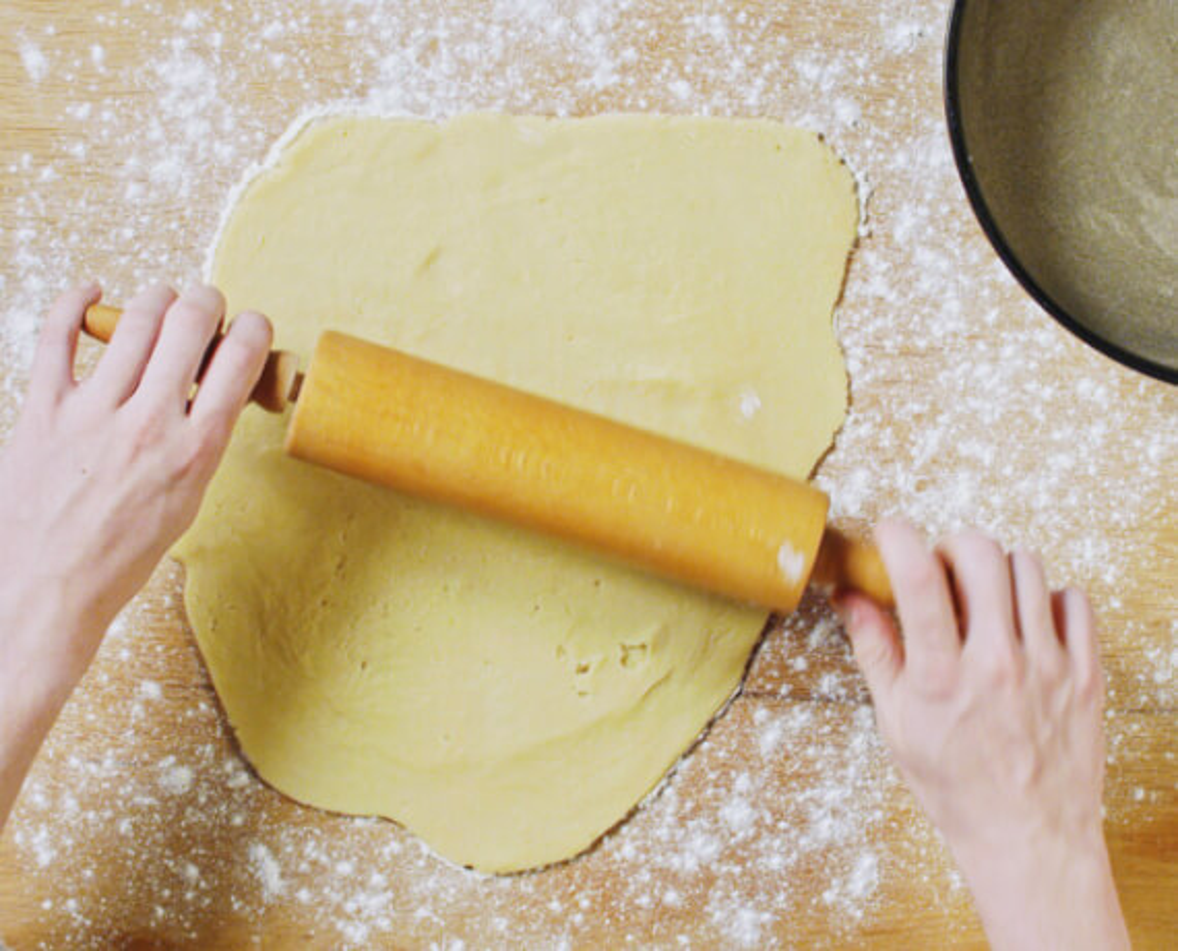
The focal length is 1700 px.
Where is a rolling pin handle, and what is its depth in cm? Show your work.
Position in the image: (263, 389)
Endpoints: (85, 315), (296, 387)
Span in pixels = √((296 - 85)² + (387 - 315)²) = 223 px
Physical span ≈ 9.8 cm
Distance from the camera = focal length × physical span / span in pixels = 1700 × 9.8 / 223 = 74.7 cm
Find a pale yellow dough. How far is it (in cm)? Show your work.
Position in the image: (470, 600)
Endpoints: (370, 811), (643, 116)
Span in pixels = √((643 - 370)² + (811 - 116)²) = 747 px
Physical span ≈ 36.0 cm
Distance from the camera = focal length × physical span / span in pixels = 1700 × 36.0 / 747 = 81.9 cm
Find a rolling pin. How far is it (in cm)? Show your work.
Position in the image: (556, 472)
Endpoints: (85, 317), (885, 577)
Span in pixels = √((885 - 85)² + (577 - 317)²) = 841 px
Physical span ≈ 35.9 cm
Distance from the camera = focal length × physical span / span in pixels = 1700 × 35.9 / 841 = 72.6 cm
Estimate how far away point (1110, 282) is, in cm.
81.2
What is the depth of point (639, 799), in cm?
82.7
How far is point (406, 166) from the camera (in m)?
0.826
